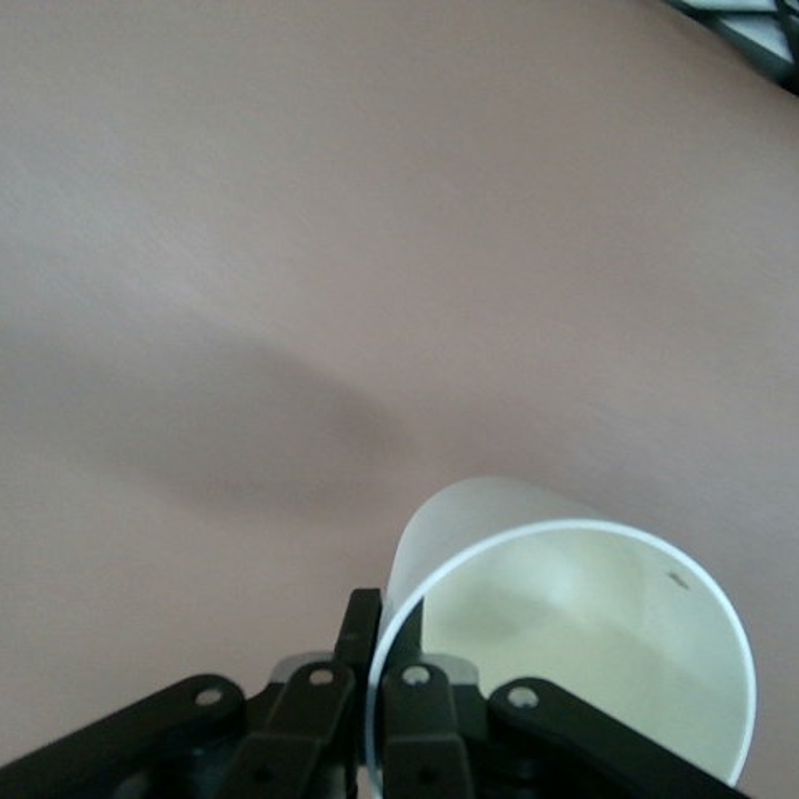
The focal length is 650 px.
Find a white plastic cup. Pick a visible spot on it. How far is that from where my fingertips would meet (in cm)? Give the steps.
Where the fingertips would meet: at (384, 650), depth ≈ 16.4 cm
White plastic cup: at (531, 586), depth ≈ 20.2 cm
Ahead = object depth - fingertip depth = 20.2 - 16.4 = 3.8 cm
Right of the fingertips ≈ 4.4 cm
Down from the fingertips ≈ -0.6 cm
Distance = √(ahead² + right² + down²) = √(3.8² + 4.4² + (-0.6)²) = 5.8 cm
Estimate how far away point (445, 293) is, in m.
0.28
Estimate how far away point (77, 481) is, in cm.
27.4
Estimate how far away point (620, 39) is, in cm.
28.0
